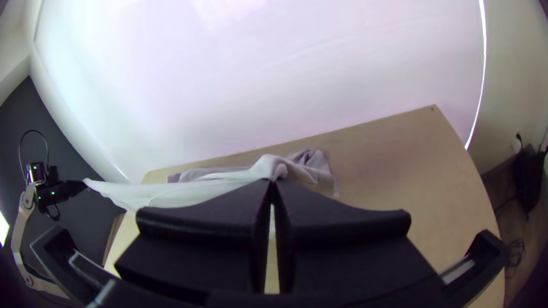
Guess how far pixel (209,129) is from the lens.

23.5 in from the camera.

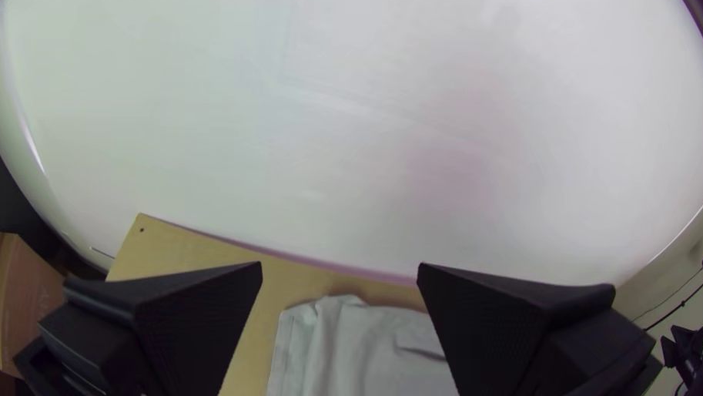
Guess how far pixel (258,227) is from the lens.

13.1 in from the camera.

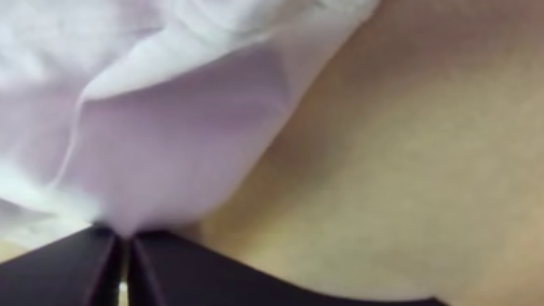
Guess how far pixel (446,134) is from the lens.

5.2 in from the camera.

